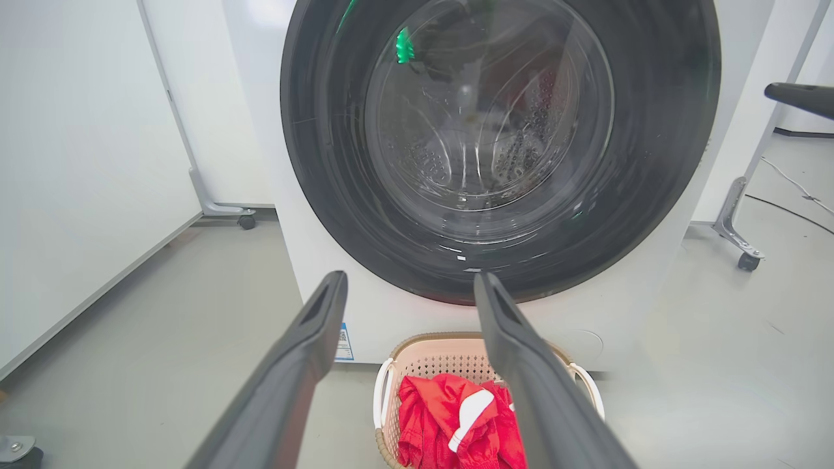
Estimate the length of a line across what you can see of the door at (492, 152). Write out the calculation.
Real size ≈ 45.1 cm
Endpoints: (288, 152), (702, 152)
Size in pixels = 702 - 288 = 414 px
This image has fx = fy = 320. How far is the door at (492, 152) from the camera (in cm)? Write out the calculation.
Distance from the camera = focal length · real size / size in pixels = 320 · 45.1 / 414 = 34.9 cm
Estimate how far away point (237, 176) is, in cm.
109.3
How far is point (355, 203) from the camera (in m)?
0.41
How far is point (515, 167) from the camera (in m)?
0.42
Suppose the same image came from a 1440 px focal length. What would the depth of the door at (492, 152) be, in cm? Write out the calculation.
Distance from the camera = focal length · real size / size in pixels = 1440 · 45.1 / 414 = 156.9 cm
